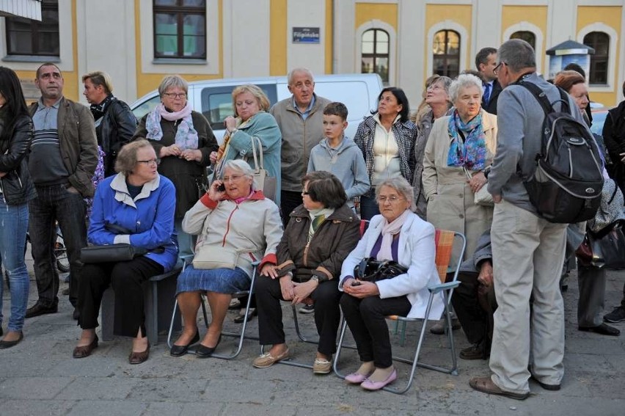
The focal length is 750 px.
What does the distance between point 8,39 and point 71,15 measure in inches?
77.4

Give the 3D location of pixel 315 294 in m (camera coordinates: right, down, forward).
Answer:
(0.02, 0.58, 5.00)

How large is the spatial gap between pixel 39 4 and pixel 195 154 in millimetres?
2613

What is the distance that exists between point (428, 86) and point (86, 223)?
10.6 ft

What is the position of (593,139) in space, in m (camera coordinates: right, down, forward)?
(1.62, -0.39, 4.34)

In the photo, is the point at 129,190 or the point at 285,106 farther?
the point at 285,106

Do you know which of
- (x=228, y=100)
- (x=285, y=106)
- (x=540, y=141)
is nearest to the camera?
(x=540, y=141)

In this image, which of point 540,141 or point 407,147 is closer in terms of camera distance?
point 540,141

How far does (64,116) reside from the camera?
6270mm

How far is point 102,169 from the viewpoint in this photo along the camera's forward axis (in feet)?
23.0

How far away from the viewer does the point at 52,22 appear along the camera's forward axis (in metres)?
19.8

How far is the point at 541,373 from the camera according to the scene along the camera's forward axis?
15.3ft

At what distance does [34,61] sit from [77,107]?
1461 centimetres

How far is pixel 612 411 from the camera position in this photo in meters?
4.31

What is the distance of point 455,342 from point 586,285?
1.15 metres

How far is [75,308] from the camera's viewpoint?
21.0 ft

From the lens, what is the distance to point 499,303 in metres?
4.56

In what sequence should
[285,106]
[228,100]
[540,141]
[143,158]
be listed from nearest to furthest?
[540,141] < [143,158] < [285,106] < [228,100]

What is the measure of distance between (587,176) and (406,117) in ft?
7.85

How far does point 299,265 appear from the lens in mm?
5273

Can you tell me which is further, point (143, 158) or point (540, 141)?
point (143, 158)

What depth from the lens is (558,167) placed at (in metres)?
4.22

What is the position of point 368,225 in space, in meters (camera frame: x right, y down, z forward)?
(0.39, 0.12, 5.27)
